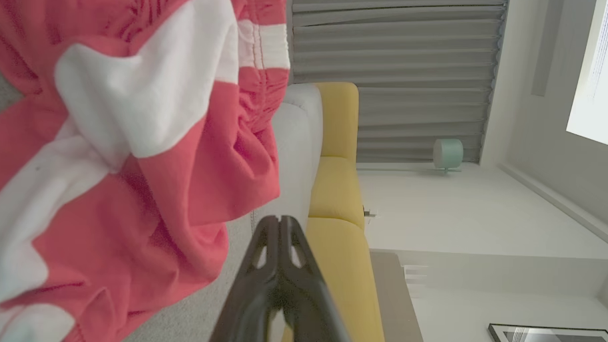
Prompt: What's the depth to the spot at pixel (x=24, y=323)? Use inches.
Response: 3.2

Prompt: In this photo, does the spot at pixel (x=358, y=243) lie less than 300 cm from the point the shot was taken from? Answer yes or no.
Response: yes

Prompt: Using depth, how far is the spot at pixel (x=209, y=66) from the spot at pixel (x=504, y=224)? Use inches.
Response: 108.6

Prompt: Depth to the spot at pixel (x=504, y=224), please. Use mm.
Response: 2406

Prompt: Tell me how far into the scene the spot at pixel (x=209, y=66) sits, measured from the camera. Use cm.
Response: 11.6

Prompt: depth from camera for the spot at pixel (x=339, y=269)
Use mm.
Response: 1343

